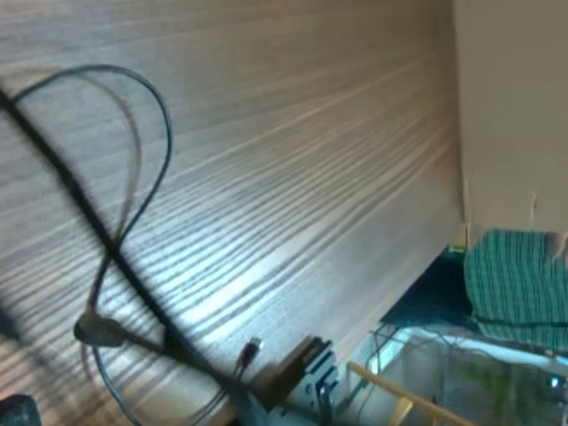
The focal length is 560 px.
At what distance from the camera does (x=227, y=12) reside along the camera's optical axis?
0.44m

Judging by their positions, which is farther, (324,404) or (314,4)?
(324,404)

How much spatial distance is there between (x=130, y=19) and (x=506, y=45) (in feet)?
1.76

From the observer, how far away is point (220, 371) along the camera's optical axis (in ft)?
1.56

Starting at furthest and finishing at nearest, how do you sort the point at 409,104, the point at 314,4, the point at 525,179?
the point at 525,179 > the point at 409,104 > the point at 314,4

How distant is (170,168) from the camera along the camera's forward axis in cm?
41.1

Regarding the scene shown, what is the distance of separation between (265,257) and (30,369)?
0.22 metres

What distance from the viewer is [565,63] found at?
690 millimetres

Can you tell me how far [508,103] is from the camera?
2.472 ft

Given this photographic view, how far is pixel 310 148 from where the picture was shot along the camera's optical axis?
0.54 m

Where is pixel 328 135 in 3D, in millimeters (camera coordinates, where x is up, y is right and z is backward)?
(76, 45, -556)

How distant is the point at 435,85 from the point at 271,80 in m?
0.33

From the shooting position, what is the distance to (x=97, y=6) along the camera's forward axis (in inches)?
13.95

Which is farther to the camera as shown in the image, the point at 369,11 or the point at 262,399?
the point at 369,11

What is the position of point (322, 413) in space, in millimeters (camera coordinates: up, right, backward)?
(-199, 39, -551)

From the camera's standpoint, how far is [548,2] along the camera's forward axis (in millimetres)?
678

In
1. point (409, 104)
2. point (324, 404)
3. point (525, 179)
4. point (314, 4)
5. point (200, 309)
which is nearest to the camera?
point (200, 309)

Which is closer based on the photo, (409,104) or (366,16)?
(366,16)

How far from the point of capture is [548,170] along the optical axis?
752 millimetres

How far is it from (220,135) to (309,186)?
125 mm

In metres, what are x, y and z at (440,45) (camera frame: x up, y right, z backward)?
(0.218, 0.205, -0.726)

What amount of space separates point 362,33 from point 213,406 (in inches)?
15.42

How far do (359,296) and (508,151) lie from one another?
32.7 cm
